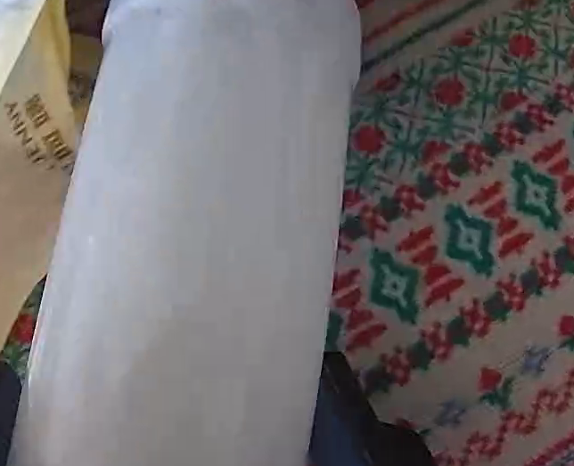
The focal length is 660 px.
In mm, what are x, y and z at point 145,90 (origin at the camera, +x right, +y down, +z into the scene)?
(-20, -21, 92)

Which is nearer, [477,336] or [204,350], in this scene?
[204,350]

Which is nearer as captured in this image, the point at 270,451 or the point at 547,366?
the point at 270,451

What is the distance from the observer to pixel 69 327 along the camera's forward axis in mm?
84

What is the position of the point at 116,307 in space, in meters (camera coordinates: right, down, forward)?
(-0.022, 0.010, 0.083)

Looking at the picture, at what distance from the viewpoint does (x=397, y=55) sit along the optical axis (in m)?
0.149

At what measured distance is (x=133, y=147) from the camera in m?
0.090

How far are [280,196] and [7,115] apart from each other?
6.7 centimetres

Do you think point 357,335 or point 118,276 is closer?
point 118,276

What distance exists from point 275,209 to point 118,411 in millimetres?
34

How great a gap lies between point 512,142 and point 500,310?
0.036 meters

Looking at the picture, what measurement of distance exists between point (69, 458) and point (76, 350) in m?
0.014

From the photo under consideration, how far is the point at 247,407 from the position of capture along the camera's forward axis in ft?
0.269

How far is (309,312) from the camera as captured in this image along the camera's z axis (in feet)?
0.298

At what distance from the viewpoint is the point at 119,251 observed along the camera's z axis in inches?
3.36

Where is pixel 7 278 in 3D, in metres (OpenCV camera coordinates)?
(-0.059, 0.010, 0.133)

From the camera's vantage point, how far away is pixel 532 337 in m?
0.123

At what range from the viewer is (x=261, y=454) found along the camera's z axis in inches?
3.22

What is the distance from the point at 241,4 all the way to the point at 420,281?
0.066 meters

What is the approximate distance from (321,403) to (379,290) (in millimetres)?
44

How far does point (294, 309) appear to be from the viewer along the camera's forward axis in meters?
0.089
